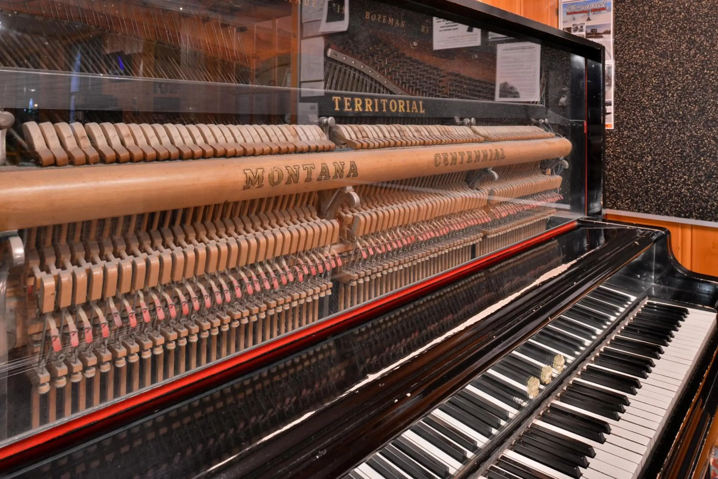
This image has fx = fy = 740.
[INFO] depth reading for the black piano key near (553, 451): 83.5 cm
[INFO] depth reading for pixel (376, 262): 89.1 cm
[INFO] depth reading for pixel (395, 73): 95.3 cm
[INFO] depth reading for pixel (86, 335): 62.9 cm
